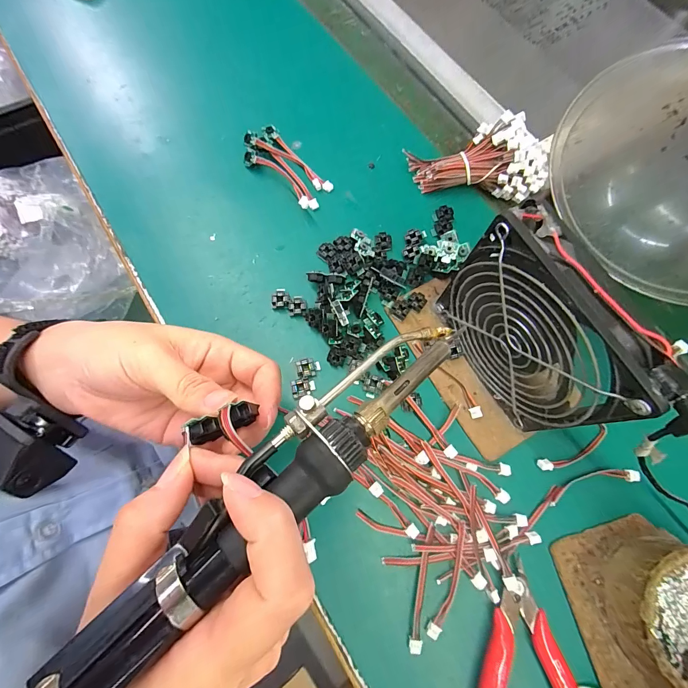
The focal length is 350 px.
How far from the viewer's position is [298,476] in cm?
12.2

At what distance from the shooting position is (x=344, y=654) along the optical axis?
0.727 feet

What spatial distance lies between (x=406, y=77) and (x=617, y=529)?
18.03 inches

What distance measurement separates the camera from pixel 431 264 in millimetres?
297

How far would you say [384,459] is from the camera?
248mm

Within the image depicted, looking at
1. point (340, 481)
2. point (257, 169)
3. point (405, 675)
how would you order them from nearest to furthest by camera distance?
point (340, 481) → point (405, 675) → point (257, 169)

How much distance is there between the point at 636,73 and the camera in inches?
8.08

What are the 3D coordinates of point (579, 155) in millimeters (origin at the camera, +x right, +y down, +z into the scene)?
(188, -151, 276)

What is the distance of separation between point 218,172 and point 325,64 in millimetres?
190

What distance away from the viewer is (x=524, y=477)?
0.255 m

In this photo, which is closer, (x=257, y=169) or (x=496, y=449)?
(x=496, y=449)

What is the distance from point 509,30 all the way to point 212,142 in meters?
0.378

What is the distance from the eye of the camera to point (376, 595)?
231 millimetres

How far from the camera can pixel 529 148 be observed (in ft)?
0.957

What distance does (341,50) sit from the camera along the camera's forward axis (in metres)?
0.394

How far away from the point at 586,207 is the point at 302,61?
341 millimetres

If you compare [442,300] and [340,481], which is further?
[442,300]

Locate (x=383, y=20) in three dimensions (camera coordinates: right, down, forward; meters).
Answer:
(0.045, -0.364, 0.389)

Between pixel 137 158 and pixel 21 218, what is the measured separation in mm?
367

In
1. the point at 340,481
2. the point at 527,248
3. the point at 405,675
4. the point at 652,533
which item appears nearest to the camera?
the point at 340,481

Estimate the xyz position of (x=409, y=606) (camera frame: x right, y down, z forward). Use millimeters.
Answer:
(43, 174, 229)

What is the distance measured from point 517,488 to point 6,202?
2.711 ft

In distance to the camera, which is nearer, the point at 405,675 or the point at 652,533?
the point at 405,675
